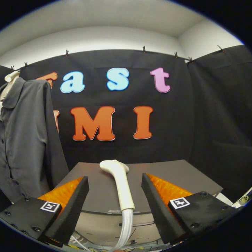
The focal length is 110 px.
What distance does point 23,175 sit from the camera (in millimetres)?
248

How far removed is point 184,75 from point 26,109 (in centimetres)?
137.0

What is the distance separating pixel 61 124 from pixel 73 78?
504 millimetres

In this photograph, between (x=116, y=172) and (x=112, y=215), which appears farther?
(x=116, y=172)

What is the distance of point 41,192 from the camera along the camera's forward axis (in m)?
0.242

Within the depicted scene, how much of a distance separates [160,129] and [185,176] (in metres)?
0.733

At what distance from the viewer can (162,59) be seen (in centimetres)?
100.5

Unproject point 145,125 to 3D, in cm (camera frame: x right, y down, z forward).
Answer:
(17.8, -1.0, 103.8)

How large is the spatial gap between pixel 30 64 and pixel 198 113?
6.730 ft

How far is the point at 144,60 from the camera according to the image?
98.6 centimetres

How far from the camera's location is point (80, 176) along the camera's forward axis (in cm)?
36.9

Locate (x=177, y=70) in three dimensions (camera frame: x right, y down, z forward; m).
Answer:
(0.581, -0.700, 1.027)

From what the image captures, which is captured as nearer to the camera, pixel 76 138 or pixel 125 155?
pixel 76 138

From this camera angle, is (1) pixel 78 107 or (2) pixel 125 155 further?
(2) pixel 125 155

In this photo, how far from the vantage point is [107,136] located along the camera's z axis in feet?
3.307

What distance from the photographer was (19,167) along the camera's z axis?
24.8 centimetres

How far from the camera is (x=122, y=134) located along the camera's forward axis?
1.025 meters
